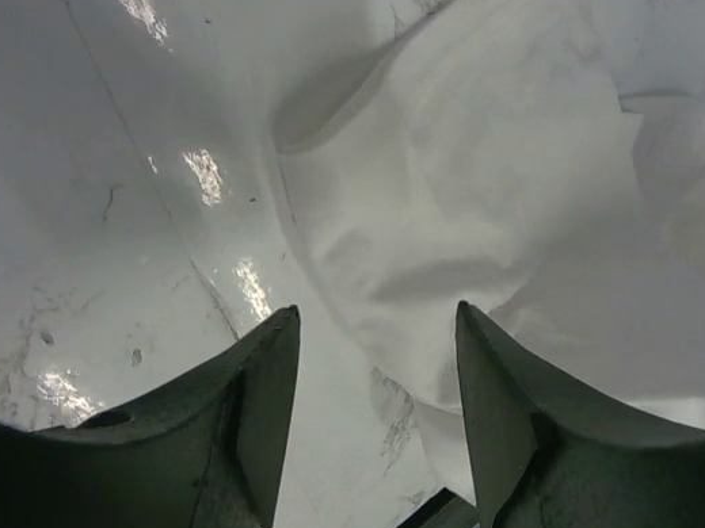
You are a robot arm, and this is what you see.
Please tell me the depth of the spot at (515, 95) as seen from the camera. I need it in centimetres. about 21 centimetres
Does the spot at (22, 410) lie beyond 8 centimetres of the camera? yes
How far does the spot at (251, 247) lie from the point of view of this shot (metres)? about 0.17 metres
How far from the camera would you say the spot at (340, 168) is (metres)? about 0.17 metres
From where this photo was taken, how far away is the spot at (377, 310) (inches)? about 7 inches
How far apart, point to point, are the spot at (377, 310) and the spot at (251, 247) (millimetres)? about 49 millimetres
